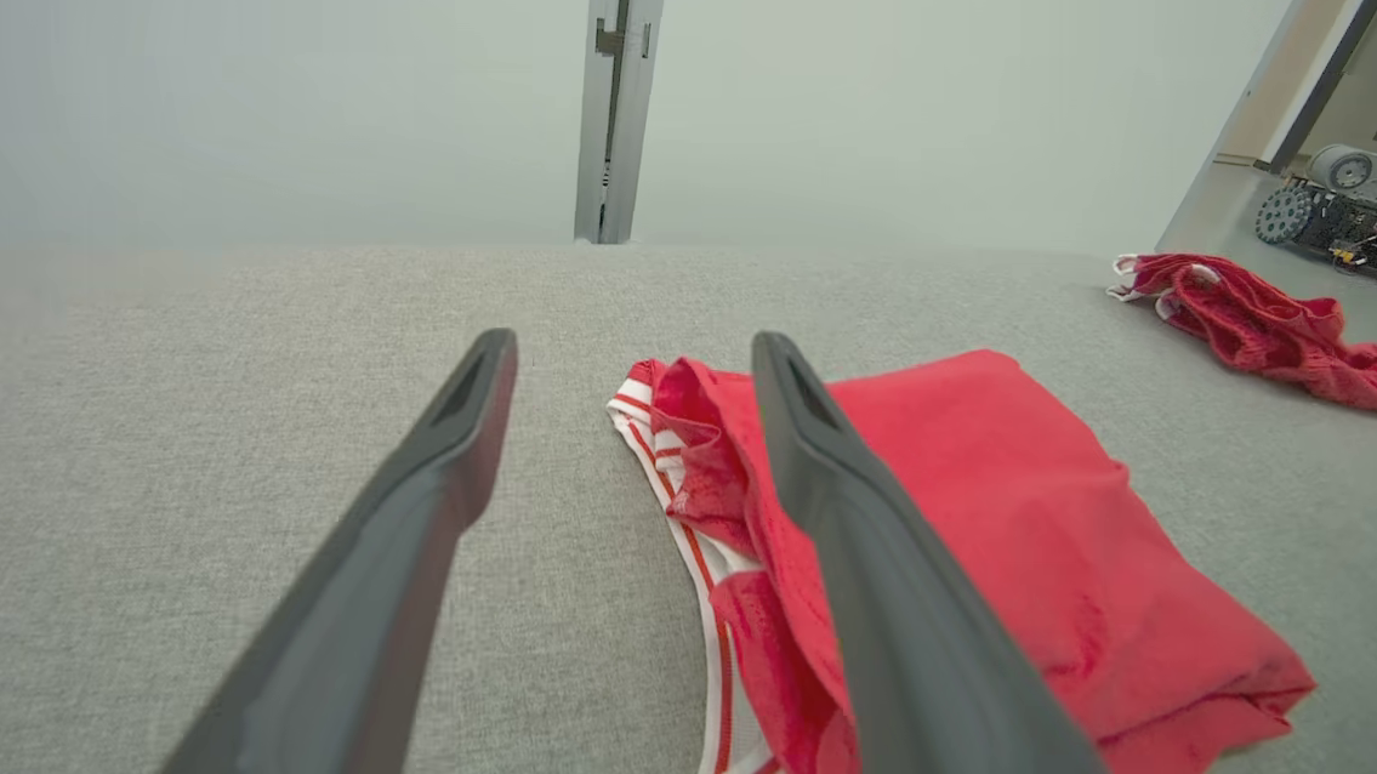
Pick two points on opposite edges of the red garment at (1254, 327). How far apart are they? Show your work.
Actual size ≈ 6.0 cm
Endpoints: (1239, 369), (1270, 285)
Apparent size = √((1270 - 1239)² + (369 - 285)²) = 90 px
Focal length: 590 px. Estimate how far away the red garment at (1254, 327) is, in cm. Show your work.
Depth = focal length · actual size / apparent size = 590 · 6.0 / 90 = 39.3 cm
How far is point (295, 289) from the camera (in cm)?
35.7
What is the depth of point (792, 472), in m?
0.084
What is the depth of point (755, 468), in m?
0.184
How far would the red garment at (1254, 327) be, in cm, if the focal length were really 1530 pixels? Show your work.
Depth = focal length · actual size / apparent size = 1530 · 6.0 / 90 = 102.0 cm
